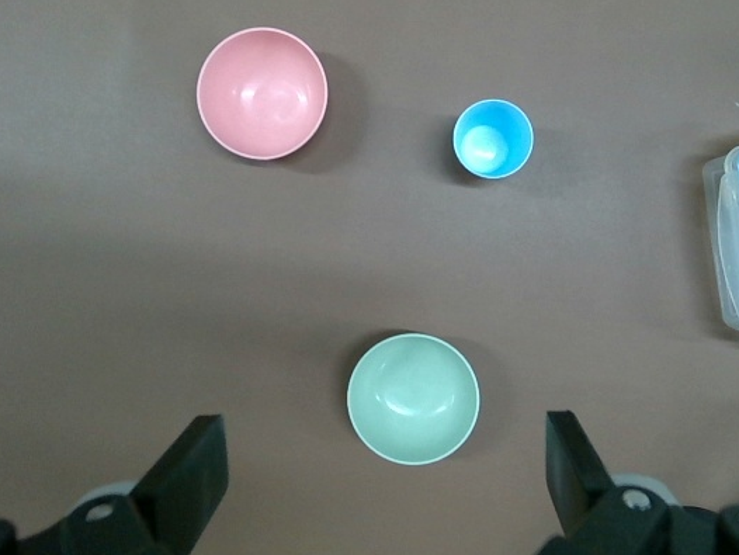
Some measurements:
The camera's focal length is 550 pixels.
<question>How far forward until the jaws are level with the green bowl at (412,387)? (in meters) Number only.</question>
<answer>0.416</answer>
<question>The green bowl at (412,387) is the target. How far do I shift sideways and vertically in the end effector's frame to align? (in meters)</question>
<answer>right by 0.002 / down by 0.171</answer>
